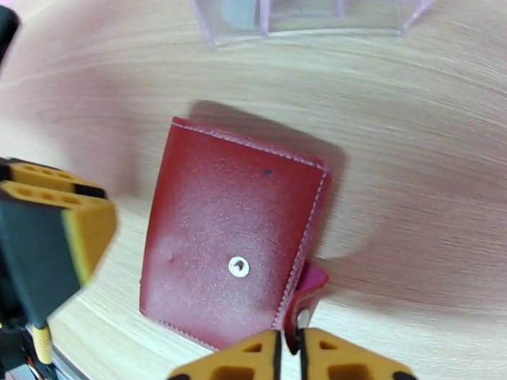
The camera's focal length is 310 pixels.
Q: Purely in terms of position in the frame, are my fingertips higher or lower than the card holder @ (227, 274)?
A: Lower
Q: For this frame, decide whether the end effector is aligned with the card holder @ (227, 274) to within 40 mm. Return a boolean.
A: True
